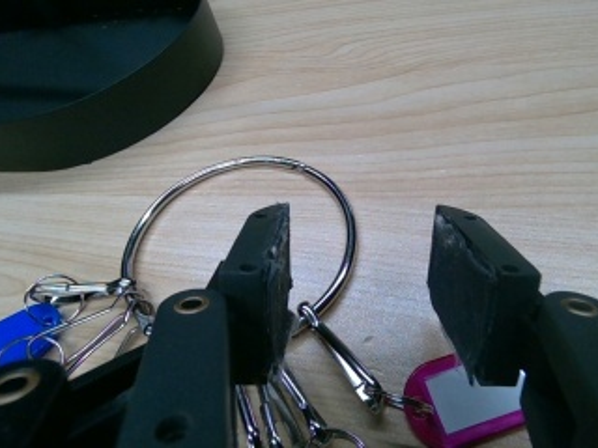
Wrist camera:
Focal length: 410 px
**Question:** Find the distance between the surface at column 451, row 129 and the camera. In mm, please. Tell me briefly.
**Answer:** The depth is 164 millimetres.

**Question:** whats closer to the camera the surface at column 170, row 256 or the surface at column 40, row 107
Tell me briefly.
**Answer:** That would be the surface at column 170, row 256.

**Question:** So how far away from us is the surface at column 385, row 232 in this picture in mm? Tell me briefly.
**Answer:** 141 millimetres, roughly.

**Question:** How much distance separates the camera from the surface at column 350, row 262 in mm? Tell me briefly.
**Answer:** About 135 millimetres.

